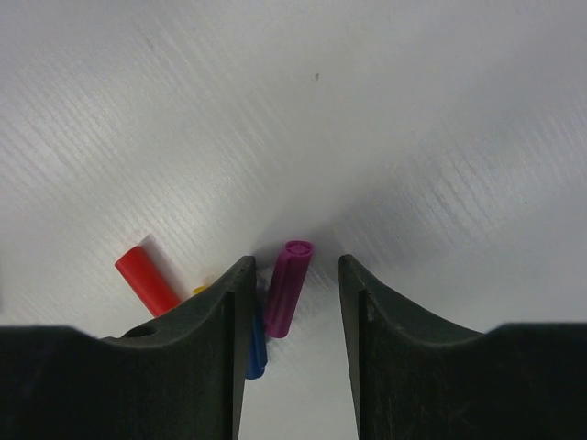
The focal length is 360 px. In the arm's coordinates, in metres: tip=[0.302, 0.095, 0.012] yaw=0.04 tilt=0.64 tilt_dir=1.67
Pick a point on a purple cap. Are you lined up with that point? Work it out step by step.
Purple cap: at (286, 293)
Spot straight below the gripper: (296, 262)
Offset right in the picture ~ -0.004 m
Offset up in the picture ~ -0.010 m
Picture right, in the arm's axes = (cos(yaw), sin(yaw)) = (cos(0.04), sin(0.04)) = (0.999, 0.040)
Picture up, in the arm's axes = (-sin(yaw), cos(yaw)) = (-0.040, 0.999)
Move = offset right * picture right + offset up * picture up = -0.004 * (0.999, 0.040) + (-0.010) * (-0.040, 0.999) = (-0.004, -0.010) m
Goal = tip + move = (0.302, 0.095) + (-0.004, -0.010) = (0.298, 0.085) m
Length of the move = sqrt((-0.004)**2 + (-0.010)**2) = 0.011 m
Lined up (within 0.02 m)? 0.011 < 0.02, so yes
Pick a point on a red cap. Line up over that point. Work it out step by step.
Red cap: at (146, 280)
Spot straight below the gripper: (296, 262)
Offset right in the picture ~ -0.061 m
Offset up in the picture ~ -0.005 m
Picture right, in the arm's axes = (cos(yaw), sin(yaw)) = (cos(0.04), sin(0.04)) = (0.999, 0.040)
Picture up, in the arm's axes = (-sin(yaw), cos(yaw)) = (-0.040, 0.999)
Move = offset right * picture right + offset up * picture up = -0.061 * (0.999, 0.040) + (-0.005) * (-0.040, 0.999) = (-0.061, -0.007) m
Goal = tip + move = (0.302, 0.095) + (-0.061, -0.007) = (0.241, 0.088) m
Length of the move = sqrt((-0.061)**2 + (-0.007)**2) = 0.061 m
Lined up before the move (within 0.02 m)? 0.061 >= 0.02, so no
